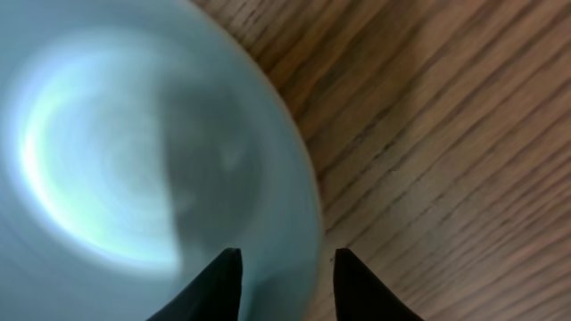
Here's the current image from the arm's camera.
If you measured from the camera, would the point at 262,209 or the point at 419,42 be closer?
That's the point at 419,42.

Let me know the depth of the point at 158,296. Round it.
Looks like 0.13 m.

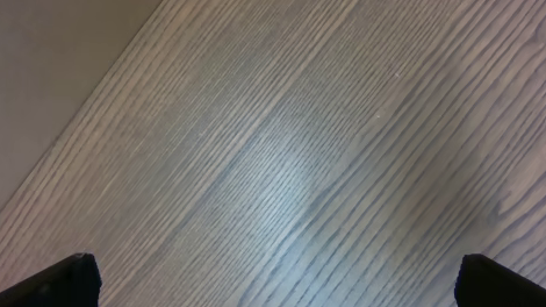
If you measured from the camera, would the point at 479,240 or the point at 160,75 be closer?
That's the point at 479,240.

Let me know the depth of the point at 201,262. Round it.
Looks like 0.36 m.

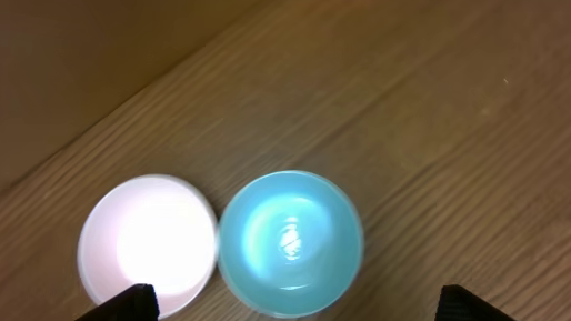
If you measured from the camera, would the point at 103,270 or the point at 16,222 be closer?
That's the point at 103,270.

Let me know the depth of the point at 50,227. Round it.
Looks like 0.36 m.

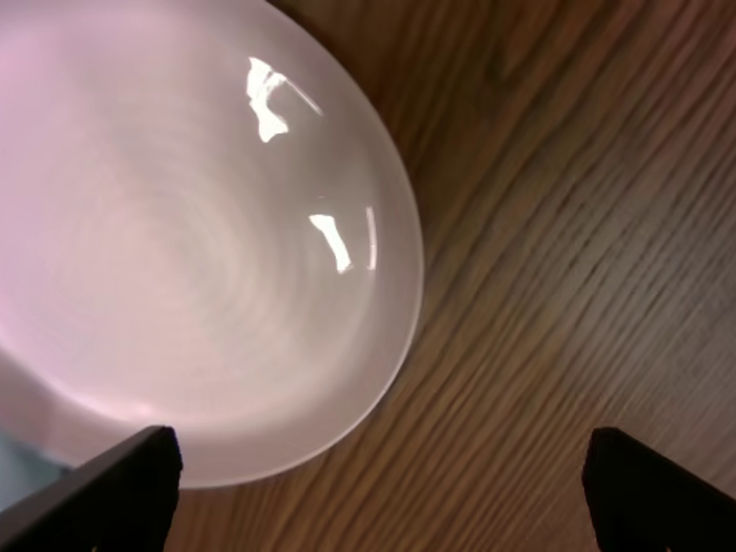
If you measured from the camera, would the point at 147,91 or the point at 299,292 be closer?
That's the point at 147,91.

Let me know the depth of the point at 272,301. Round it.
Looks like 0.19 m.

